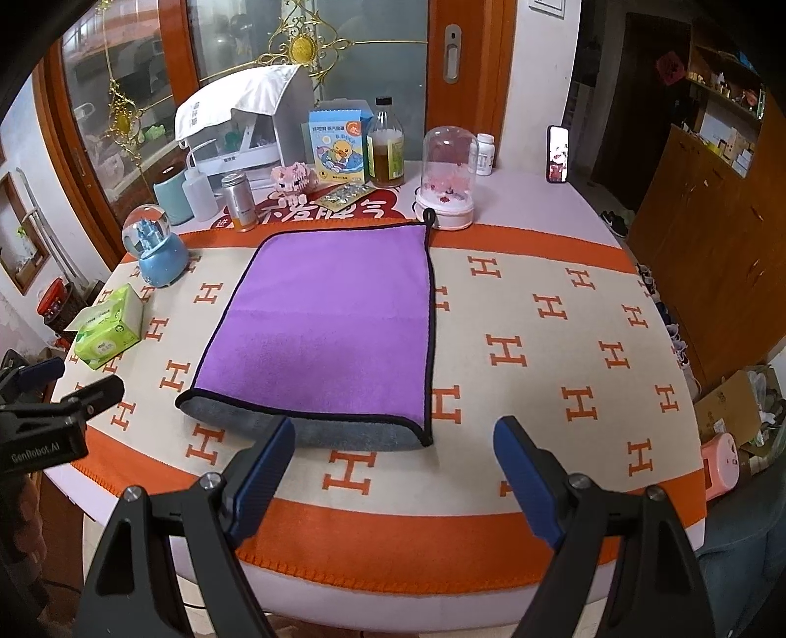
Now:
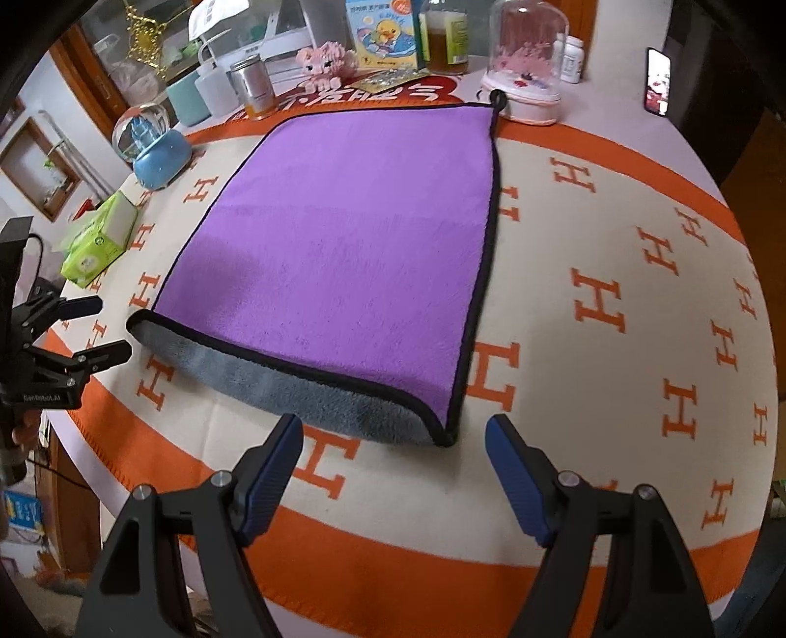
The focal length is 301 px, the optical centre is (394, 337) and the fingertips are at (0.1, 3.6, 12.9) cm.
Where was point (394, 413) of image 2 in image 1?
[396, 430]
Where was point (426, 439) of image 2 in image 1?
[416, 442]
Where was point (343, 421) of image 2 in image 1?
[366, 442]
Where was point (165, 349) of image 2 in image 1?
[219, 417]
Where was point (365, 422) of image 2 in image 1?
[380, 439]
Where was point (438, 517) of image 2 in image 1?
[433, 492]
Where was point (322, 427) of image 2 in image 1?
[351, 450]
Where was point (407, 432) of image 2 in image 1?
[405, 441]
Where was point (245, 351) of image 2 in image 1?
[290, 412]
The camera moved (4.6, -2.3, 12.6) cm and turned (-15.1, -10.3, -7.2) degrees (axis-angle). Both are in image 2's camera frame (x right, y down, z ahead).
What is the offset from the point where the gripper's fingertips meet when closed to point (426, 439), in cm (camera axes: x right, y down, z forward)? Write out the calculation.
Same point in image 1: (416, 442)
Lens distortion: small
With the camera's turn undone = (416, 442) rotated by (15.1, 10.3, 7.2) degrees = (461, 365)
Parallax in y = 365 - 439 = -74 px
Pixels from centre = 365 - 337 = 28 px
Depth = (focal length · move down - pixels from centre · move ahead) / parallax = (301 · (-2.3) - 28 · 12.6) / (-74) = (-692.3 - 352.8) / (-74) = -1045.1 / (-74) = 14.1 cm
Right of the camera ≈ 1.6 cm
Down from the camera ≈ 5.0 cm
From the fingertips = (right, down, depth) - fingertips = (1.6, 5.0, 14.1) - (0.1, 3.6, 12.9) = (1.5, 1.4, 1.2) cm
Is that point where the fingertips would close? maybe
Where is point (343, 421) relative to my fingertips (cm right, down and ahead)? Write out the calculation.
Same point in image 1: (366, 442)
Lens distortion: small
With the camera's turn undone = (366, 442) rotated by (15.1, 10.3, 7.2) degrees = (413, 358)
Parallax in x = 413 - 343 = 70 px
Pixels from centre = 413 - 394 = 19 px
Depth = (focal length · move right - pixels from centre · move ahead) / parallax = (301 · 4.6 - 19 · 12.6) / 70 = (1384.6 - 239.4) / 70 = 1145.2 / 70 = 16.4 cm
Right of the camera ≈ -2.9 cm
Down from the camera ≈ 4.7 cm
From the fingertips = (right, down, depth) - fingertips = (-2.9, 4.7, 16.4) - (0.1, 3.6, 12.9) = (-3.0, 1.1, 3.5) cm
Is that point where the fingertips would close? no
